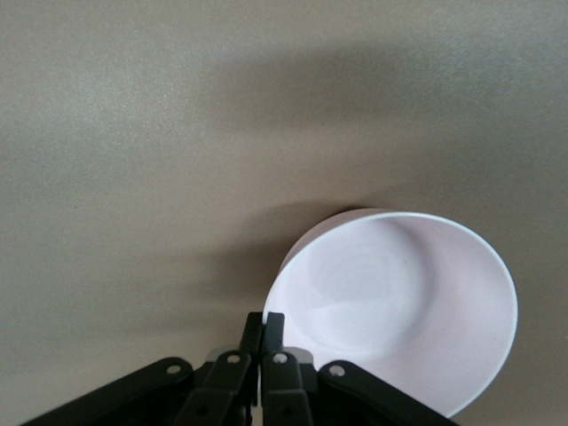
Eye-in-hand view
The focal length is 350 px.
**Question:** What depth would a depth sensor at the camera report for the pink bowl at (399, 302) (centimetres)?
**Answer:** 19.7

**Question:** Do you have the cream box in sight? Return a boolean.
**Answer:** false

